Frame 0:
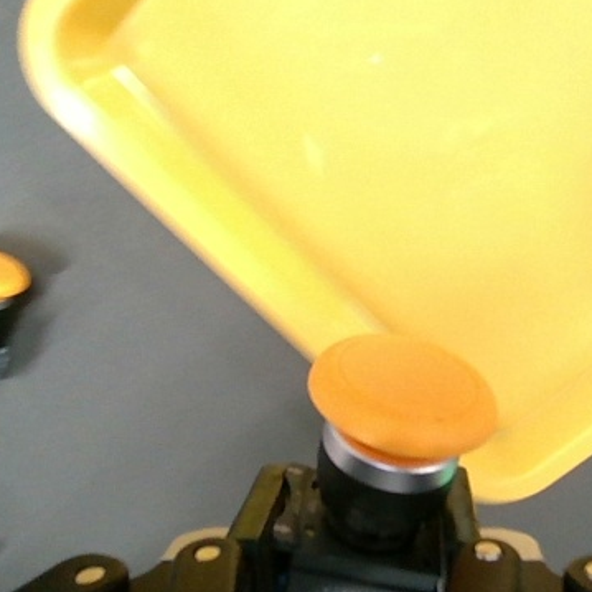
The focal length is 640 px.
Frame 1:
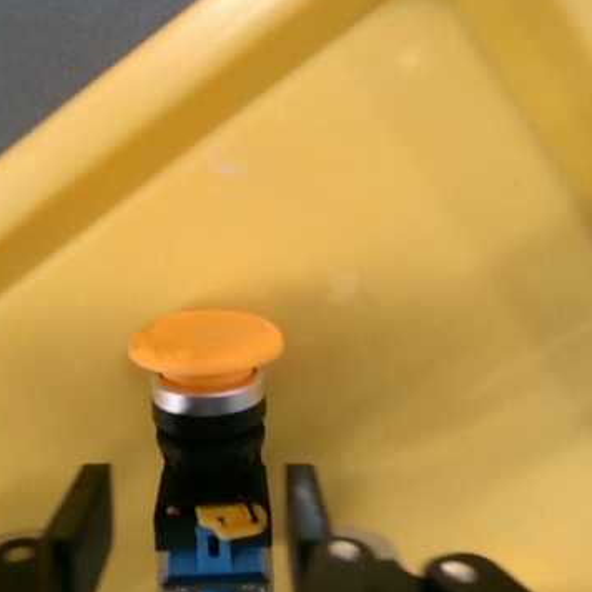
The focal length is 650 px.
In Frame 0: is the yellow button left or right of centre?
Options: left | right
right
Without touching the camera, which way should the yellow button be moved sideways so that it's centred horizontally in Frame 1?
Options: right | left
right
